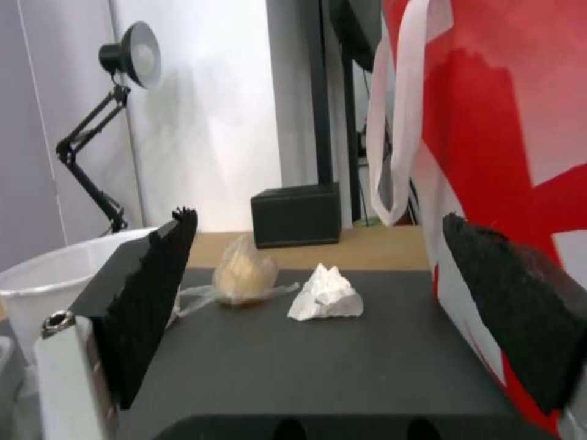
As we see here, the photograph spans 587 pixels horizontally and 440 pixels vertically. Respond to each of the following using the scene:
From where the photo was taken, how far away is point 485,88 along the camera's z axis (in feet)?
0.588

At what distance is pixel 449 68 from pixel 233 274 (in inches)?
13.57

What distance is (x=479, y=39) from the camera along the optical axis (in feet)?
0.585

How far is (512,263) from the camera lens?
85 mm

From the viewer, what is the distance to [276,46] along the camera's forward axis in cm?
83.2

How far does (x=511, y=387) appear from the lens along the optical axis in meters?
0.211

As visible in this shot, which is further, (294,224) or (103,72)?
(103,72)

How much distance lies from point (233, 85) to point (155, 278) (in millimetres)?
844

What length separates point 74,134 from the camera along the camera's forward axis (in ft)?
2.843

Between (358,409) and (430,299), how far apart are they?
7.92 inches

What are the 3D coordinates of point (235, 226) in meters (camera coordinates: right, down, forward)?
(-0.181, 0.014, 0.926)

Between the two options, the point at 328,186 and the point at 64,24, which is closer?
the point at 328,186

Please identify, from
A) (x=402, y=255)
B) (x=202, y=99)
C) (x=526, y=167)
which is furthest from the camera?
(x=202, y=99)

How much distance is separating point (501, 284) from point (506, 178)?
112mm

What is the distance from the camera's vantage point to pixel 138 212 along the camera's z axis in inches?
41.54

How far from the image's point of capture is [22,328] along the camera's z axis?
1.123 ft

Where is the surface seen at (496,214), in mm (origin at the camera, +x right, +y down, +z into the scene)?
(127, -3, 185)

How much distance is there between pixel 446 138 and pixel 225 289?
33.9 cm

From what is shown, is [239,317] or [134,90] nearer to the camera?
[239,317]

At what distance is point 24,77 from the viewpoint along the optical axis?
3.559 feet

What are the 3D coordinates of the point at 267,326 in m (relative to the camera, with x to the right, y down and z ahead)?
(-0.036, 0.107, 0.398)

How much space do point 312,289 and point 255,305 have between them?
3.51 inches

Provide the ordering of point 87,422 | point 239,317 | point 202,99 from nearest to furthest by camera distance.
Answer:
point 87,422 → point 239,317 → point 202,99
